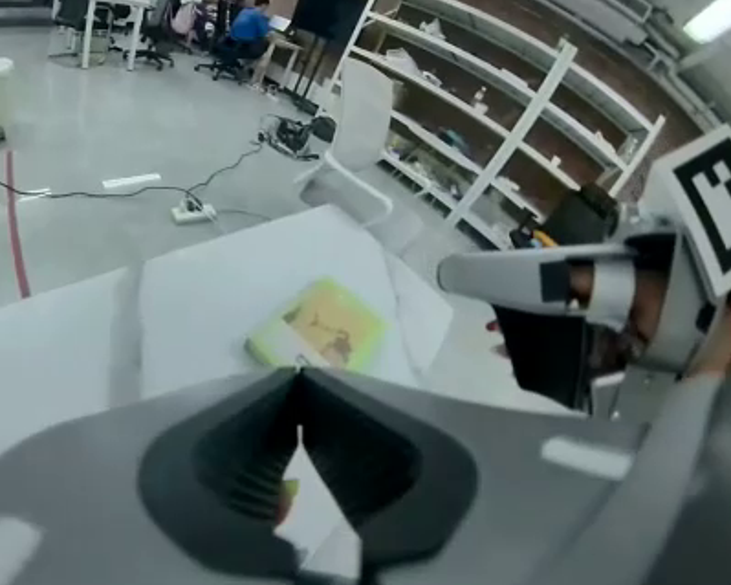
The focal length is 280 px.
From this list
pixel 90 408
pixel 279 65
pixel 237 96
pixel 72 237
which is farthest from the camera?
pixel 279 65

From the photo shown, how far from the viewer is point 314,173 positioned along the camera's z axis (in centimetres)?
88.3

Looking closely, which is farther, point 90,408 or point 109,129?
point 109,129

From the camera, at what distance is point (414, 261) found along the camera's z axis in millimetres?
1892

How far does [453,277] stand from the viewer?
15.7cm

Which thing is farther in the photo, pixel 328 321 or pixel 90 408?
pixel 328 321

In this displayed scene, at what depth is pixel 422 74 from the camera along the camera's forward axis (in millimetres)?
2236

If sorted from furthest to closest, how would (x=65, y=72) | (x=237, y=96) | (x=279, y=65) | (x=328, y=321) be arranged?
(x=279, y=65) → (x=237, y=96) → (x=65, y=72) → (x=328, y=321)

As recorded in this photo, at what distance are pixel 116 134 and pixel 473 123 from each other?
325.8cm

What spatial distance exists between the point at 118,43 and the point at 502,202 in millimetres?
5275

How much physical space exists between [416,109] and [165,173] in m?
2.813

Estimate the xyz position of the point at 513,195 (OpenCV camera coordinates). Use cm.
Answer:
(139.8, -82.1, 239.7)

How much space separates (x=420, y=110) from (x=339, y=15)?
1595mm

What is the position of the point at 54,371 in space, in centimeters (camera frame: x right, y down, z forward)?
(-36.6, 12.7, 21.1)

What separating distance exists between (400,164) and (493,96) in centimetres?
130.3

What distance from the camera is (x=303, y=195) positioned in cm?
97.4

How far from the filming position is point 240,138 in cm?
170.7

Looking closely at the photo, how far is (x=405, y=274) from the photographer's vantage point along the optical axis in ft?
2.633

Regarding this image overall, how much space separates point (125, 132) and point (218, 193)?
0.794 metres

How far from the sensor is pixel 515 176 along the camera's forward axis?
108.71 inches

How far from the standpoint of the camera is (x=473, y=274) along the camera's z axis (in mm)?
148

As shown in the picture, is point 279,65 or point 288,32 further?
point 279,65

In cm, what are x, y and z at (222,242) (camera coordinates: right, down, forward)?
(-28.4, -9.3, 49.8)
